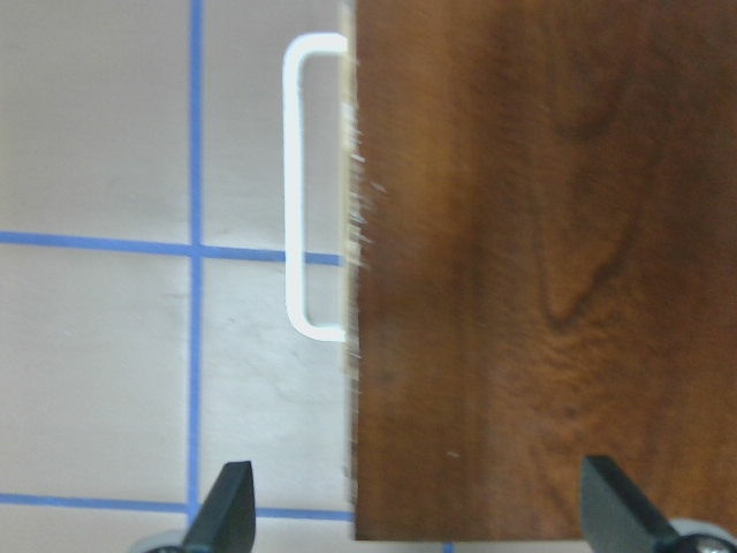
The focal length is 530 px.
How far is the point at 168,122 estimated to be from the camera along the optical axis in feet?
1.46

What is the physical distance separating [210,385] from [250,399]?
38 mm

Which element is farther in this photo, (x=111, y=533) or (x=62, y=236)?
(x=111, y=533)

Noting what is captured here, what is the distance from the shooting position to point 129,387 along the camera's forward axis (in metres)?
0.47

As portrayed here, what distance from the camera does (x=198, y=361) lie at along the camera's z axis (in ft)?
1.55

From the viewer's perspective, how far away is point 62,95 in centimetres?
43.6

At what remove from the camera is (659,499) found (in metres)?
0.30

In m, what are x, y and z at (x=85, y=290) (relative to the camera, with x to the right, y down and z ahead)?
(-0.245, 0.010, 0.458)

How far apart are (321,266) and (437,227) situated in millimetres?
192

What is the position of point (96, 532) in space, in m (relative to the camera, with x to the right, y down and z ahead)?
(-0.252, 0.233, 0.487)

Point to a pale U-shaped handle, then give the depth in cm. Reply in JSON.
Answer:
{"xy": [298, 186], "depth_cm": 45.6}

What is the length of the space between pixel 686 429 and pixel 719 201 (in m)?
0.13

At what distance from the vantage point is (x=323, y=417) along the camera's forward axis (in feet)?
1.59

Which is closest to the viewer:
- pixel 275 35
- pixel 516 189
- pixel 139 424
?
pixel 516 189

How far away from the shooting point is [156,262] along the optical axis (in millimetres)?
458

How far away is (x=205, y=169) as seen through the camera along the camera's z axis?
450 millimetres

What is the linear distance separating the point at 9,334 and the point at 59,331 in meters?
0.04
